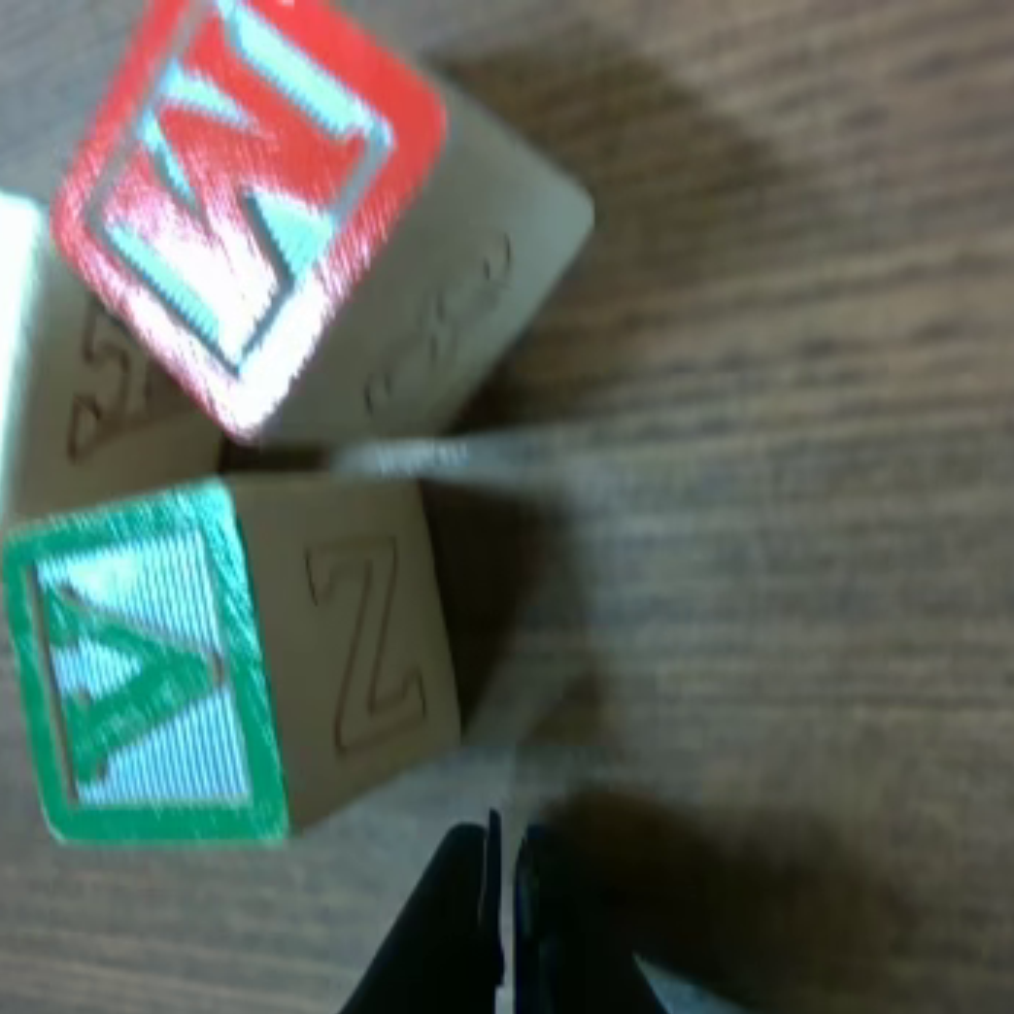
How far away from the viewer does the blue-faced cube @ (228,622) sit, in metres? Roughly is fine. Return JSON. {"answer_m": 0.07}
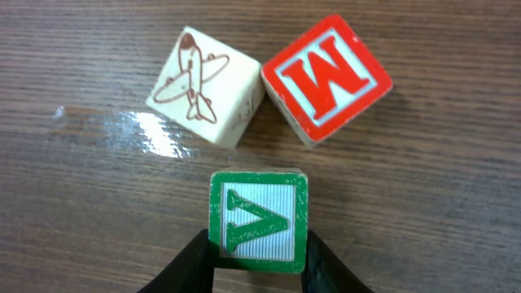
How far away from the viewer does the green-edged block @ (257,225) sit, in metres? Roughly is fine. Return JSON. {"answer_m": 0.08}
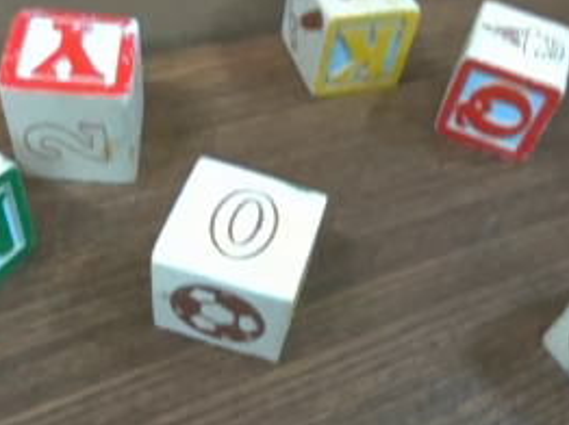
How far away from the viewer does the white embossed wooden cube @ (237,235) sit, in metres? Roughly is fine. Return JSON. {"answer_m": 0.15}
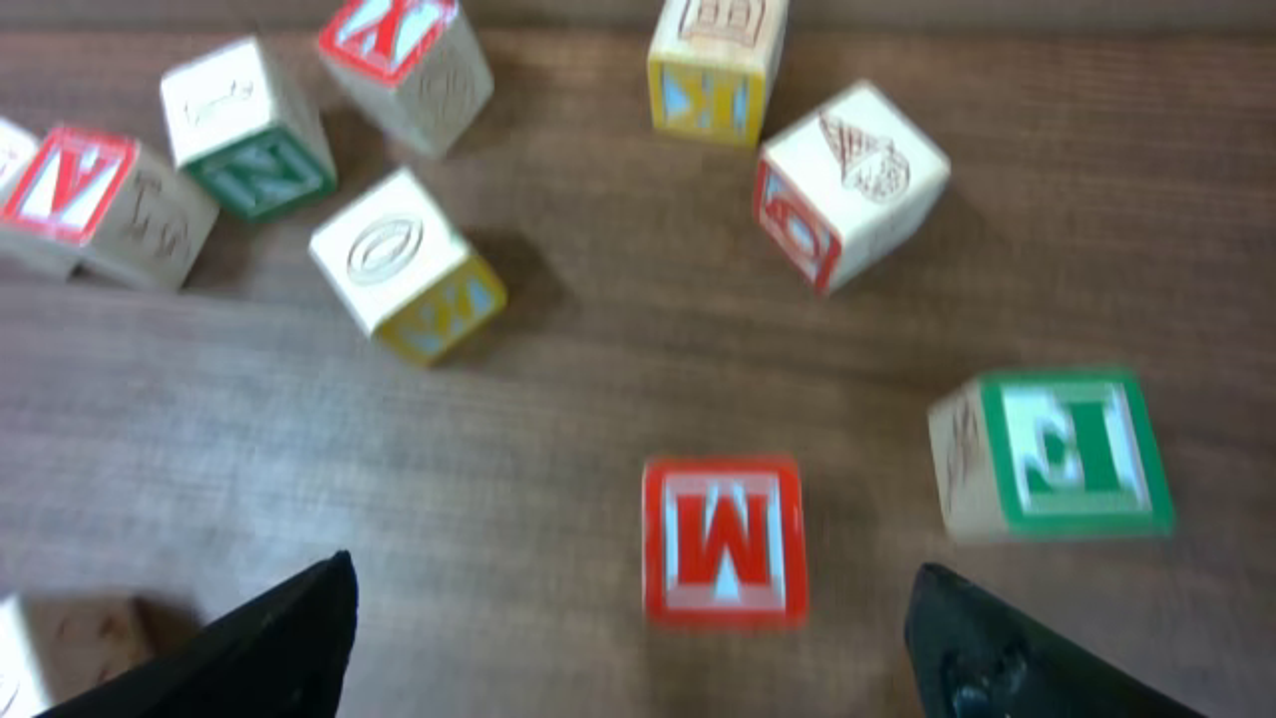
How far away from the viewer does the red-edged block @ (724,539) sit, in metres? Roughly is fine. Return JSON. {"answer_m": 0.12}
